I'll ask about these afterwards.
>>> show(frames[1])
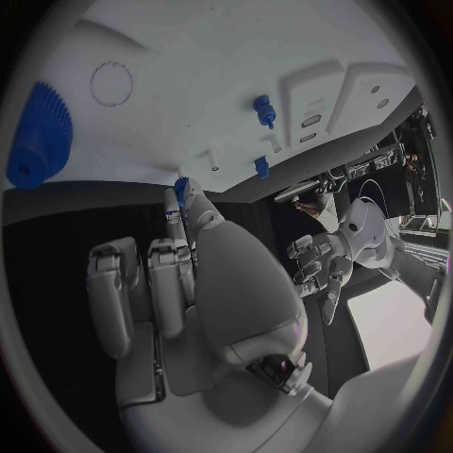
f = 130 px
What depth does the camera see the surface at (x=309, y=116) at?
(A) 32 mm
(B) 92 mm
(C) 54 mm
B
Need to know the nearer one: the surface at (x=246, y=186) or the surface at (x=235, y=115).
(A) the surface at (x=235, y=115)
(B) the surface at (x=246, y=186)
A
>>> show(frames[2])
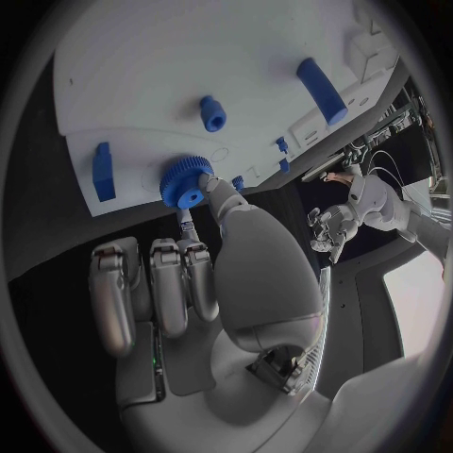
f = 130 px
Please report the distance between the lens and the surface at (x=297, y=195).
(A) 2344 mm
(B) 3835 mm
A
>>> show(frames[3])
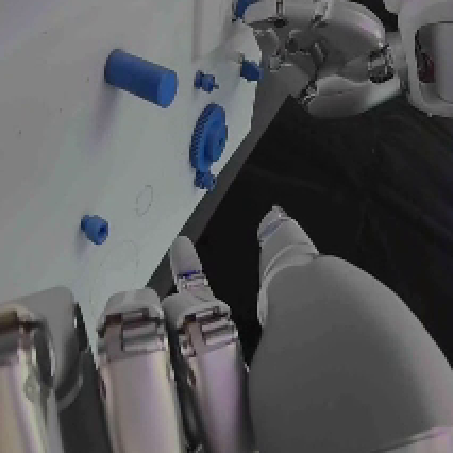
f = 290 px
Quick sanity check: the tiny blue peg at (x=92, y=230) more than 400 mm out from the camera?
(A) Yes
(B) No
B
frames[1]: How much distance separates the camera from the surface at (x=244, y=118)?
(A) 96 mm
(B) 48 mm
A
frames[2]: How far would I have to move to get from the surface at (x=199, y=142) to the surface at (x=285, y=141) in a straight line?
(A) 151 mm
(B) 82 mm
A
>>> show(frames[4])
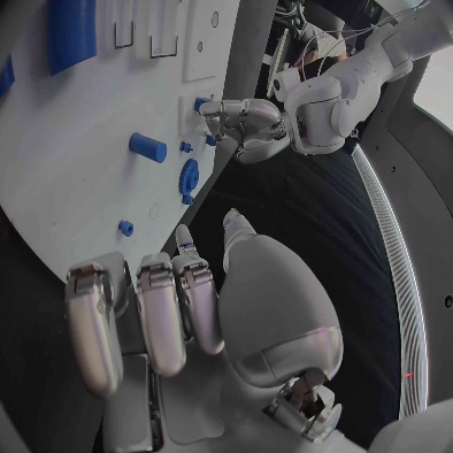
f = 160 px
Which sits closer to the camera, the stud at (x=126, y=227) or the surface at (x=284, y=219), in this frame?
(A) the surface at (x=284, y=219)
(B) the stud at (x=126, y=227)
B
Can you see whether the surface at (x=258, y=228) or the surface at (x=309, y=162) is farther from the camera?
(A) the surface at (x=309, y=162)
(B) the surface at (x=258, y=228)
A
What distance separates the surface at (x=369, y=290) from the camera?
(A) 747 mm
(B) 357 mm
A
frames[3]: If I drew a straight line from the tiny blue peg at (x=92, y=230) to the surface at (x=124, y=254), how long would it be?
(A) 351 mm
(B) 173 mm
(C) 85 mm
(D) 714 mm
C
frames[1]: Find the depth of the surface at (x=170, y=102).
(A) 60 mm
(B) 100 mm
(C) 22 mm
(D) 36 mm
A
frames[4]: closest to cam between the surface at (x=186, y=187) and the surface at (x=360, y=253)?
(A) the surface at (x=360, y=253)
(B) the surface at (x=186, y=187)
B
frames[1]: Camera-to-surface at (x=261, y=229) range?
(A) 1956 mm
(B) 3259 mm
A
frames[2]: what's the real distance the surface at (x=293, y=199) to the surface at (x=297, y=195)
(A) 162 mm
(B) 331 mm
B
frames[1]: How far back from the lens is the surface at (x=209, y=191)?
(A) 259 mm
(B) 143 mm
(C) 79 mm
A
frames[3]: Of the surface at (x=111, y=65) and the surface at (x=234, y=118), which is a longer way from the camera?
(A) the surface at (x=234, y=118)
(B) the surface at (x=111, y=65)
A
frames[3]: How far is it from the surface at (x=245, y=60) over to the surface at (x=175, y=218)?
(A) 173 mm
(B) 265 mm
A
